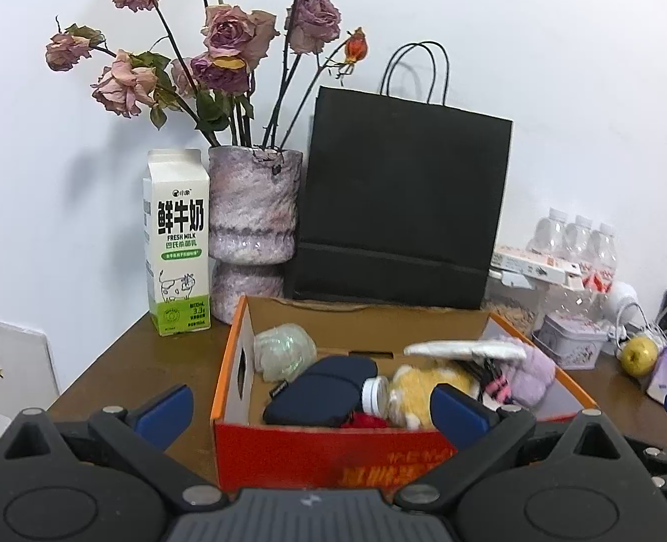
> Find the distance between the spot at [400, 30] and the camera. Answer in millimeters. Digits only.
480
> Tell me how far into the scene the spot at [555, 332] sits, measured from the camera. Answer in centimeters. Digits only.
49
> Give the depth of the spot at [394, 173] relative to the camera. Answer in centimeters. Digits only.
44
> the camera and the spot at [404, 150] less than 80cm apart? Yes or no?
Yes.
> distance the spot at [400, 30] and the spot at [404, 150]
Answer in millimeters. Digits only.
230
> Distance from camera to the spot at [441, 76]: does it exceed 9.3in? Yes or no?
Yes.
